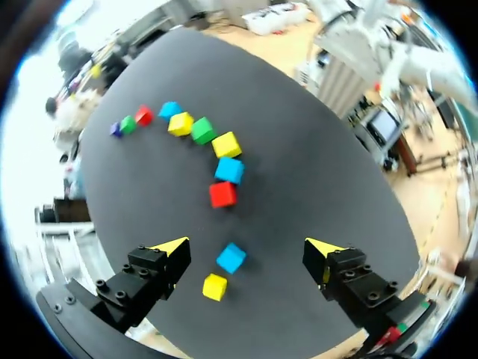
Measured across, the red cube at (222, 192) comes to 0.036 meters.
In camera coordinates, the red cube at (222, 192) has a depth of 0.222 meters.
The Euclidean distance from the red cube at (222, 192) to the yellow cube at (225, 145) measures 0.069 meters.
